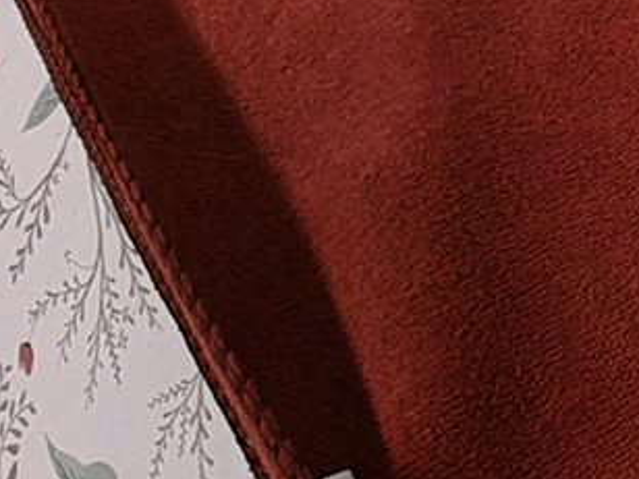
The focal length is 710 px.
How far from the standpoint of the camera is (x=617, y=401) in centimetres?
11.1

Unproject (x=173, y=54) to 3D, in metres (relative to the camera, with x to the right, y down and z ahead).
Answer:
(-0.036, -0.045, 0.167)

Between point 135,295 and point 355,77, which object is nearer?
point 355,77

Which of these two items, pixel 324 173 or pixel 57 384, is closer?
pixel 324 173

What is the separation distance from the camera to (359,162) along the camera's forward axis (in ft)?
0.462

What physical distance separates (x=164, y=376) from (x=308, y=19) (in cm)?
8.8

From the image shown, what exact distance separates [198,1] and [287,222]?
2.64 inches

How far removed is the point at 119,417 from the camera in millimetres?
168

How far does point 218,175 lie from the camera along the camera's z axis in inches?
5.95

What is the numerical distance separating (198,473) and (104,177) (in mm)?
71

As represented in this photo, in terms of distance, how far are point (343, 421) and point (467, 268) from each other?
36 millimetres

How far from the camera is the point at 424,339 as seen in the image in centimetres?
12.6

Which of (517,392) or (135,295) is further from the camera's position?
(135,295)

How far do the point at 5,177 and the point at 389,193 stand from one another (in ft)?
0.427

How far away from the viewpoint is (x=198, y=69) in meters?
0.163

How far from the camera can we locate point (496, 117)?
5.21 inches

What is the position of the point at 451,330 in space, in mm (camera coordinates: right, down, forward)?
(24, 16, 125)

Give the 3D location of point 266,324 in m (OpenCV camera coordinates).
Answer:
(-0.010, 0.016, 0.136)

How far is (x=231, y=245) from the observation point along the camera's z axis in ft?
0.473

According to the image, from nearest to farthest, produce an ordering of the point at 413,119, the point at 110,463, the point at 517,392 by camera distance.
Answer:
the point at 517,392
the point at 413,119
the point at 110,463

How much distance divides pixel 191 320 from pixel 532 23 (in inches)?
3.55

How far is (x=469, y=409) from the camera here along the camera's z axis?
0.120 meters

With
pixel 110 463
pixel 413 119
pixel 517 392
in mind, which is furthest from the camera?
pixel 110 463
